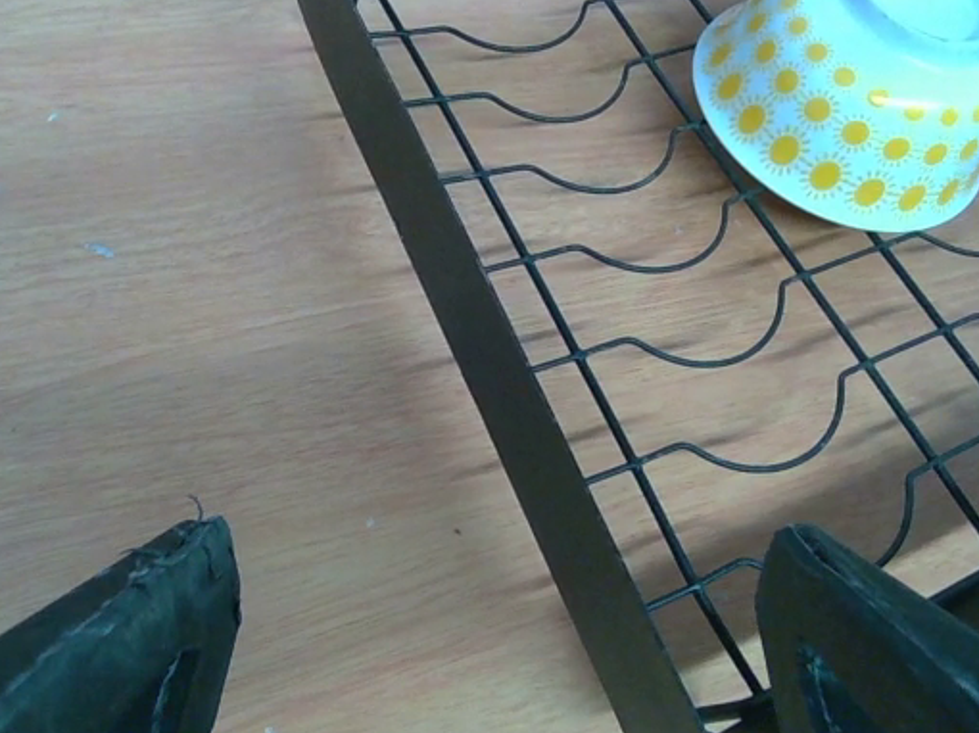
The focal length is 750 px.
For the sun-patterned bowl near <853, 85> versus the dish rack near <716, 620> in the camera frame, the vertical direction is up.
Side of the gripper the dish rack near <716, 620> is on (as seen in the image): right
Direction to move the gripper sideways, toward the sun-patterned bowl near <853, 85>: right.
